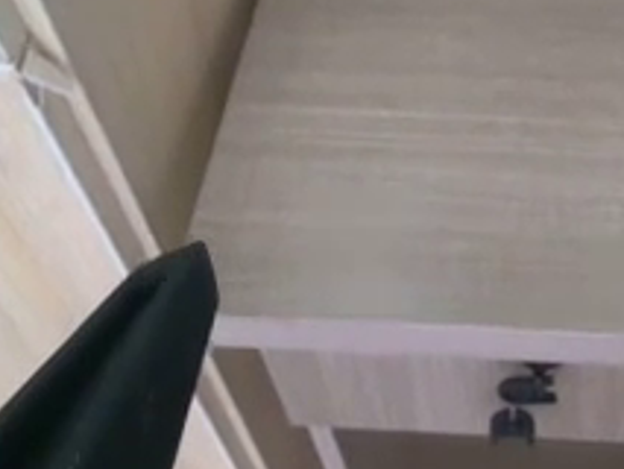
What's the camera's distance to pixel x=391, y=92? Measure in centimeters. 52.3 centimeters
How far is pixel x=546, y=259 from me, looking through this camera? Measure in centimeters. 44.4 centimeters
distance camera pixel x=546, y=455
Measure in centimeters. 99.3 centimeters
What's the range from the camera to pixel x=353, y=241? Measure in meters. 0.465 meters
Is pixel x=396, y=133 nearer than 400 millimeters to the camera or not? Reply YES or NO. NO
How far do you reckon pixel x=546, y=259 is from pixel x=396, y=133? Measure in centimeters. 10.9 centimeters
